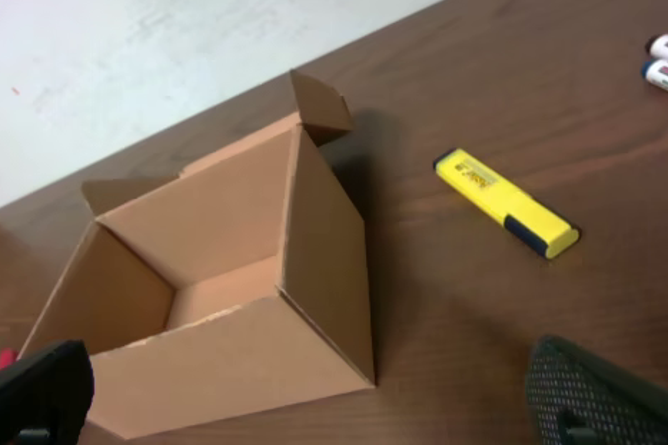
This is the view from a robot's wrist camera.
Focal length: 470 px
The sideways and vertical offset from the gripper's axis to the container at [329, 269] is 1.4 cm right and 6.9 cm down.
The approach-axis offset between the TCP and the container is 14.7 cm.
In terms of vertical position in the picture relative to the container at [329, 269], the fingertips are further down.
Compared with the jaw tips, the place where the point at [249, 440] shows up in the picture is lower.
